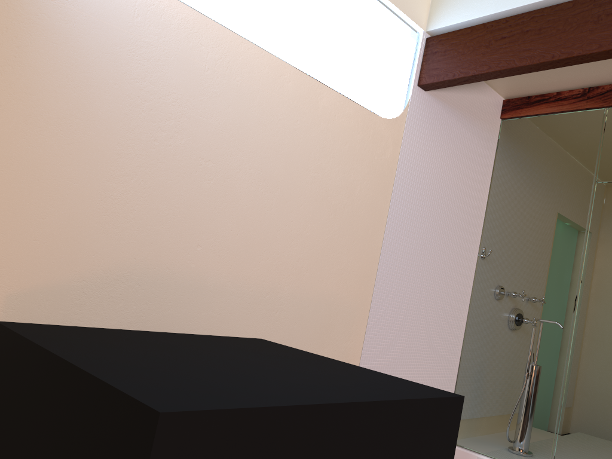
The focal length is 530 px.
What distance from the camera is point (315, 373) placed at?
132cm

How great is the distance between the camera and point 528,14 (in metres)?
2.63

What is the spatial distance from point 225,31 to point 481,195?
219 centimetres

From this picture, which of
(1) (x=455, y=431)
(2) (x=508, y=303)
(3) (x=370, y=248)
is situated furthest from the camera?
(2) (x=508, y=303)

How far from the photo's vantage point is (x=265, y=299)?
2.32 meters

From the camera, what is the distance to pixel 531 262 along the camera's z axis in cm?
336

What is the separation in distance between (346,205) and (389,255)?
1.50 ft

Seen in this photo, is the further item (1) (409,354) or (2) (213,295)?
(1) (409,354)

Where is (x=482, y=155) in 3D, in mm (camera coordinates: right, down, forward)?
(1189, -646, 3577)

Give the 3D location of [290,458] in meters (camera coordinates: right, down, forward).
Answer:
(-0.03, 0.37, 0.93)

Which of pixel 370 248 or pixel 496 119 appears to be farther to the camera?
pixel 496 119

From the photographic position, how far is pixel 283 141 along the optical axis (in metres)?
2.33

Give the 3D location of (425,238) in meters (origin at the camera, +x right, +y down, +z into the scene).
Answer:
(0.71, -0.07, 3.16)

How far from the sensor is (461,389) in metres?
3.54

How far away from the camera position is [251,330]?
228 cm

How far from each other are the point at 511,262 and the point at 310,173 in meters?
1.71

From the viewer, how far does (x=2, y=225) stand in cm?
157

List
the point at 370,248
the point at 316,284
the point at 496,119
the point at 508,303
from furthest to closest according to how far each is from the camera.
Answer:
the point at 496,119, the point at 508,303, the point at 370,248, the point at 316,284

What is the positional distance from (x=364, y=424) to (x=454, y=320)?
2566 mm

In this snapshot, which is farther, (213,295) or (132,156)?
(213,295)

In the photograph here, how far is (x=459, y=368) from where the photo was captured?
11.7ft

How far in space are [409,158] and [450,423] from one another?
1.94 meters

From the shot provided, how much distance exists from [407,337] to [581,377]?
101 cm
